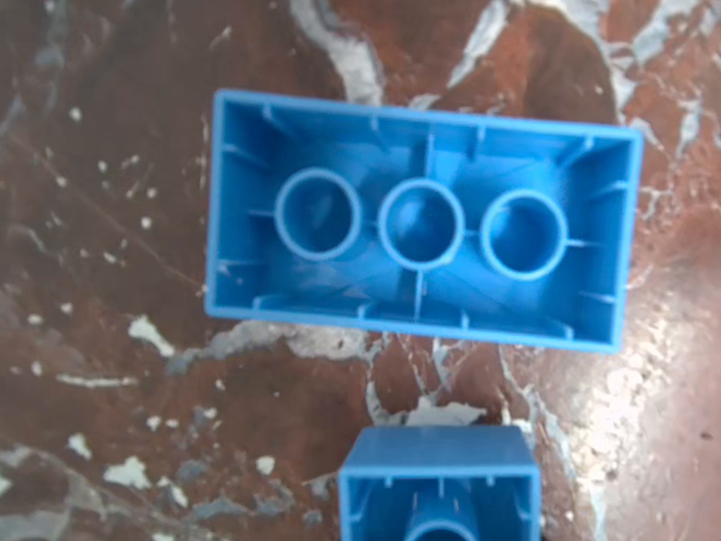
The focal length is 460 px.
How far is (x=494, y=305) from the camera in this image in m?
0.087

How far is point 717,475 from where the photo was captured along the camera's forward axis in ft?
0.271

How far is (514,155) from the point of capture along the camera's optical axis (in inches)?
3.32

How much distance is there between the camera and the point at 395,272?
91mm

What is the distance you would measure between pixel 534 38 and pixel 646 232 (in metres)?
0.042

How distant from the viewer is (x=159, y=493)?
106 millimetres

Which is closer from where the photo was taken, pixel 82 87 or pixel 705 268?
pixel 705 268

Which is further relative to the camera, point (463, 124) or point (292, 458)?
point (292, 458)

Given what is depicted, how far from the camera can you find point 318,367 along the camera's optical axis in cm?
9.8

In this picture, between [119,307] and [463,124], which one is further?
[119,307]

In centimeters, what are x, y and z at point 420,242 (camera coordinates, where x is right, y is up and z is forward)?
(1.1, 0.4, 7.9)

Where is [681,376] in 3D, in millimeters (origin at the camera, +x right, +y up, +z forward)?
(66, -20, 84)

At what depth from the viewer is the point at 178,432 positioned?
104mm

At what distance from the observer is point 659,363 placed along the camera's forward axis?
0.277 ft

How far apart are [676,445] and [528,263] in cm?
5.2

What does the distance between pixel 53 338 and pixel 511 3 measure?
4.44 inches

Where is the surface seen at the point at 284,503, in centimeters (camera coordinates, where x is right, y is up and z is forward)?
(-1.5, -4.6, 10.0)

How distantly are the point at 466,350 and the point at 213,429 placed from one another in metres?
0.055

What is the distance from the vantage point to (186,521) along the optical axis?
105 mm

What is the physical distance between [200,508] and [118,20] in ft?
0.308
